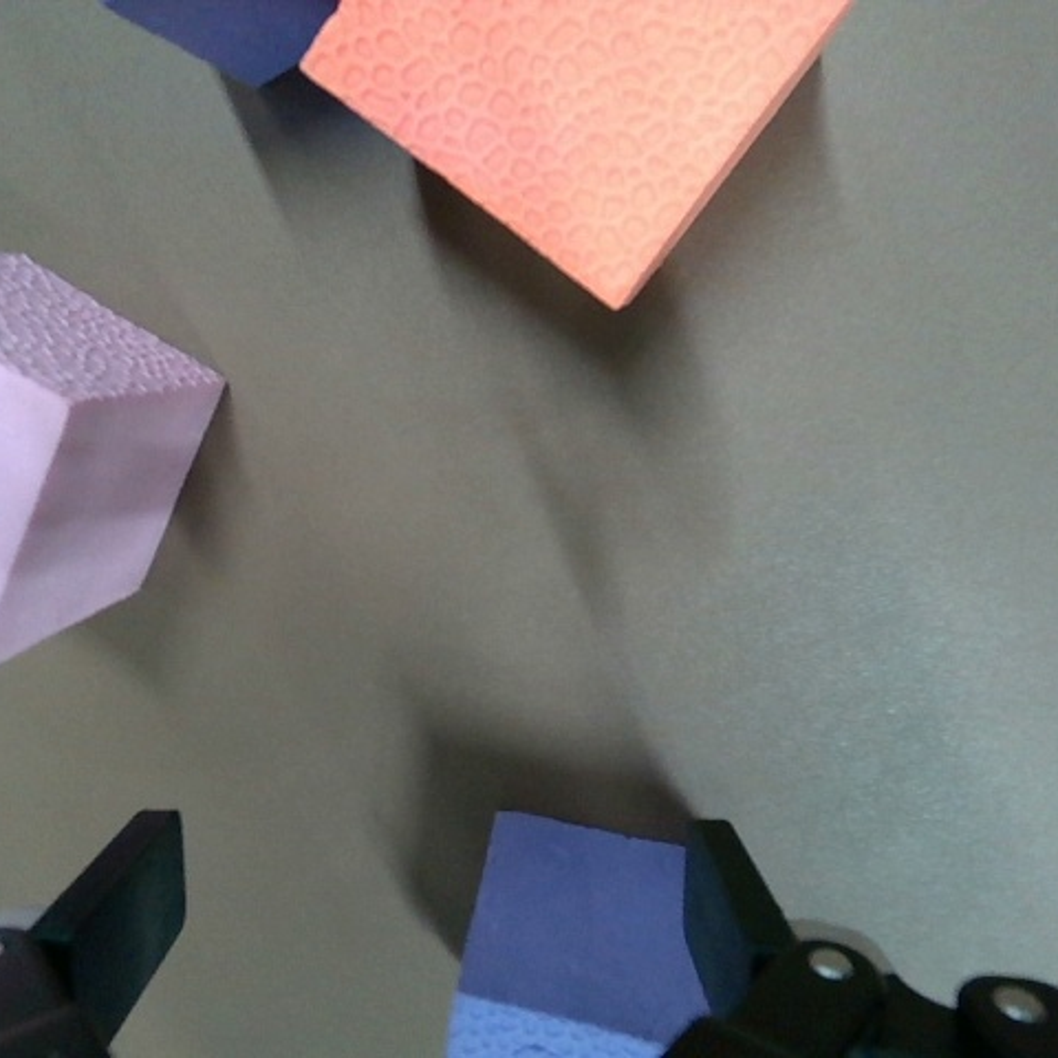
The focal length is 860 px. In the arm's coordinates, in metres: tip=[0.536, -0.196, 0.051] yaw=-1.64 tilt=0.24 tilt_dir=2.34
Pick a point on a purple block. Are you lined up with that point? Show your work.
Purple block: at (254, 42)
Where the gripper would land: (485, 721)
Error right in the picture ≈ -0.037 m
Error up in the picture ≈ 0.153 m
Picture right, in the arm's axes = (cos(yaw), sin(yaw)) = (cos(-1.64), sin(-1.64)) = (-0.069, -0.998)
Picture up, in the arm's axes = (-sin(yaw), cos(yaw)) = (0.998, -0.069)
Move = error right × picture right + error up × picture up = -0.037 × (-0.069, -0.998) + 0.153 × (0.998, -0.069) = (0.155, 0.026) m
Target = tip + move = (0.536, -0.196) + (0.155, 0.026) = (0.691, -0.170) m
Length of the move = √(0.155² + 0.026²) = 0.157 m
Lined up (within 0.02 m)? 0.157 ≥ 0.02, so no
